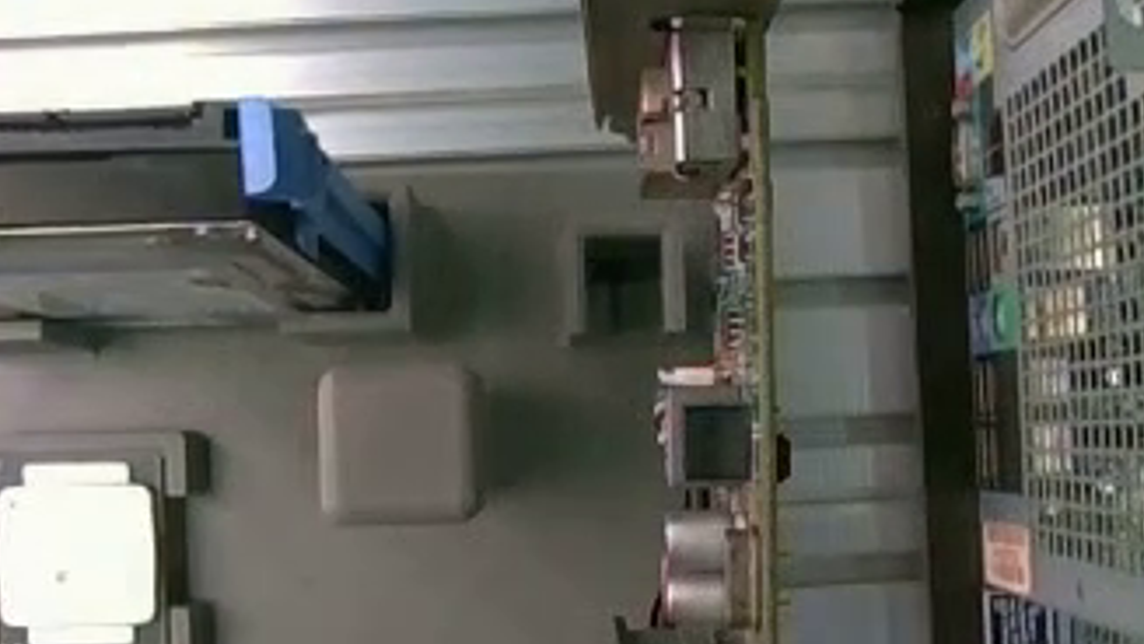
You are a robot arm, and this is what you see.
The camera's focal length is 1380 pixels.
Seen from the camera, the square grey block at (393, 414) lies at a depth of 25.1 centimetres.
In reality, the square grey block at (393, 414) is 2.8 centimetres wide.
